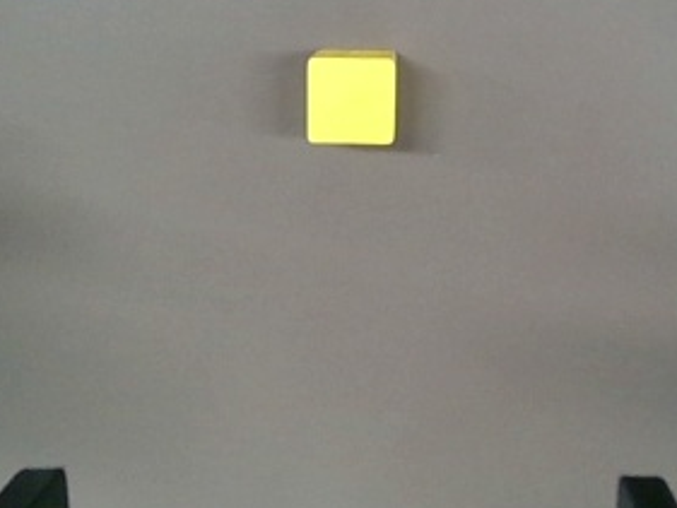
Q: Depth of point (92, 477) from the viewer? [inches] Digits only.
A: 26.7
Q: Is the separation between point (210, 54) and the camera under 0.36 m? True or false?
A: False
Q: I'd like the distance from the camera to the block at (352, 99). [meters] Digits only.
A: 0.524
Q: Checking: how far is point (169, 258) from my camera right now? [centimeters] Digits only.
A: 62.2
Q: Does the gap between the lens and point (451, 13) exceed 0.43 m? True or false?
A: True
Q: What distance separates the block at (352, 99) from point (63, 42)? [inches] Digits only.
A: 7.6
